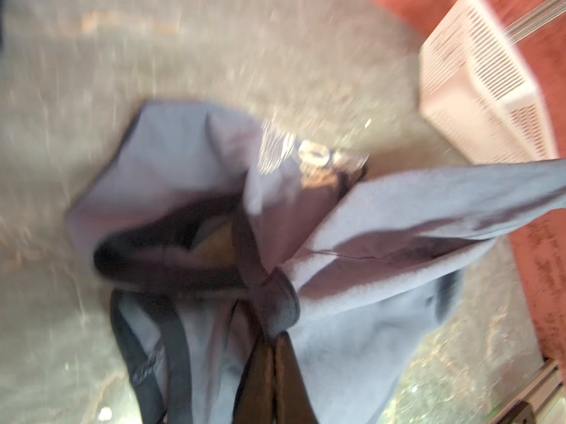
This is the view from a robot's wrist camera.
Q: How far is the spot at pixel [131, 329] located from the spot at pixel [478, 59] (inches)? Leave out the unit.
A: 31.0
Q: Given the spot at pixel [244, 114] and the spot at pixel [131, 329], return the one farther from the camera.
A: spot at pixel [244, 114]
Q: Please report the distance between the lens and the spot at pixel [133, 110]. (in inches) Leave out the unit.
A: 7.9
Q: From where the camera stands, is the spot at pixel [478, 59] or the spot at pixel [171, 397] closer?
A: spot at pixel [171, 397]
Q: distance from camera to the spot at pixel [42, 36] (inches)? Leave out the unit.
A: 6.9
